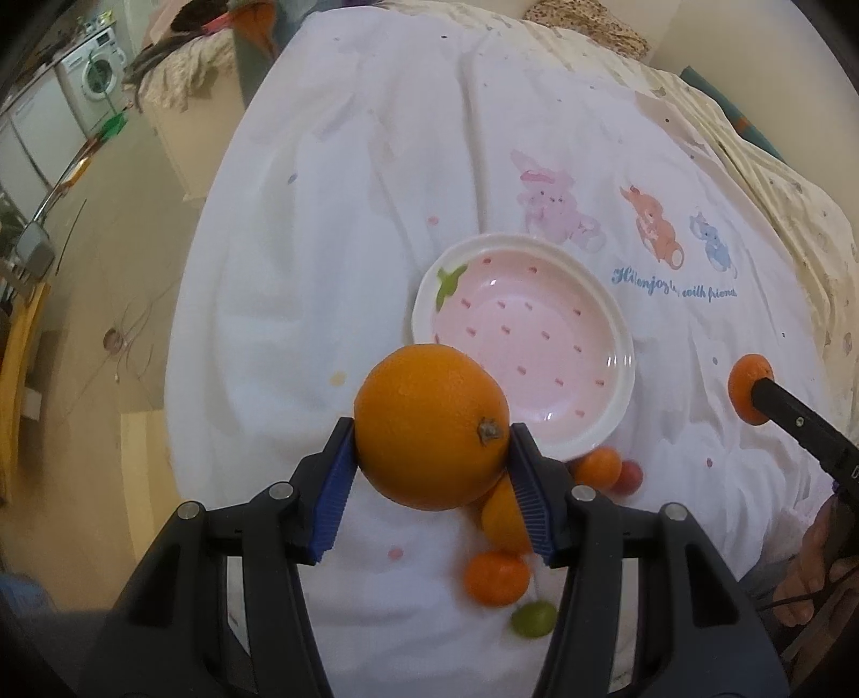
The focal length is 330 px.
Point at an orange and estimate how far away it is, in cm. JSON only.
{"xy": [430, 415], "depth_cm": 9.7}
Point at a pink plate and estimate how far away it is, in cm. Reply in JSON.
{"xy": [511, 301], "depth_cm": 28.9}
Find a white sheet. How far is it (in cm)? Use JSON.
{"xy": [395, 137], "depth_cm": 32.7}
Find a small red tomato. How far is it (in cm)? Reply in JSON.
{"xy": [631, 478], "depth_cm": 22.0}
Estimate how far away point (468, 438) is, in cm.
9.7
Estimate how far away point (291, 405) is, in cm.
19.8
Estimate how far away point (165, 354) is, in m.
0.67
